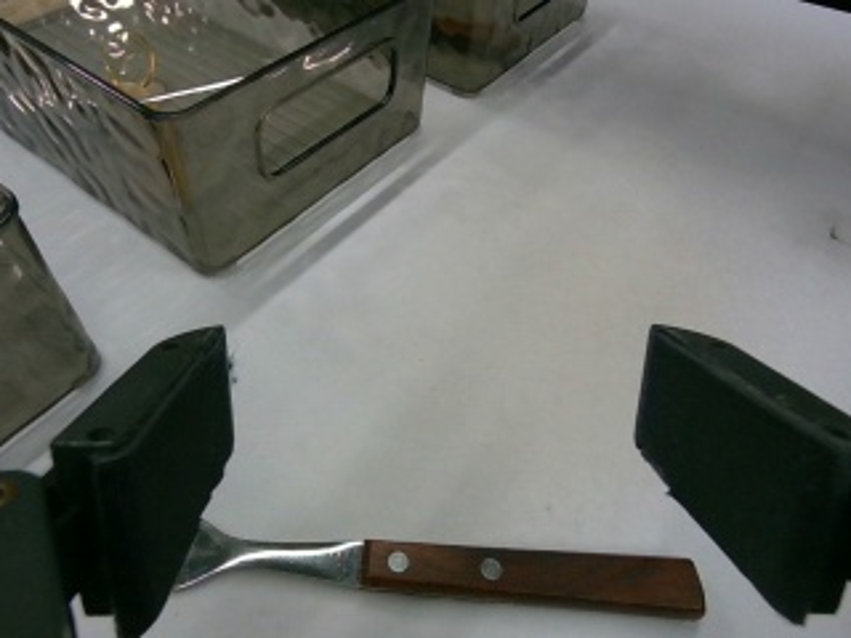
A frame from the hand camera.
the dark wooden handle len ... 3.8 inches
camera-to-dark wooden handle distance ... 6.4 inches
